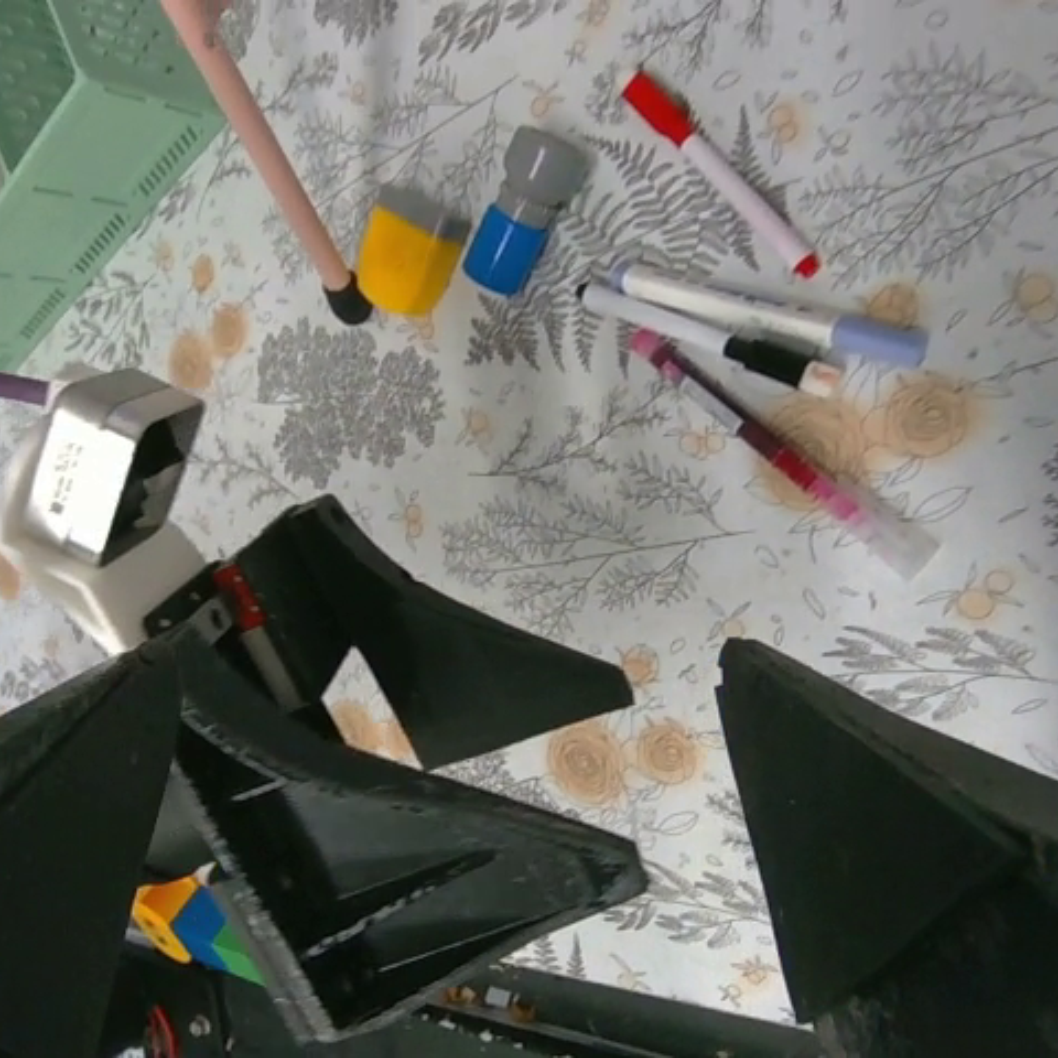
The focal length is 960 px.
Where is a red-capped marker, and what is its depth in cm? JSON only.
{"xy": [660, 111], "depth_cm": 36.5}
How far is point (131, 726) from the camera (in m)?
0.126
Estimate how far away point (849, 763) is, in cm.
9.9
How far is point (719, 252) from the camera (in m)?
0.371
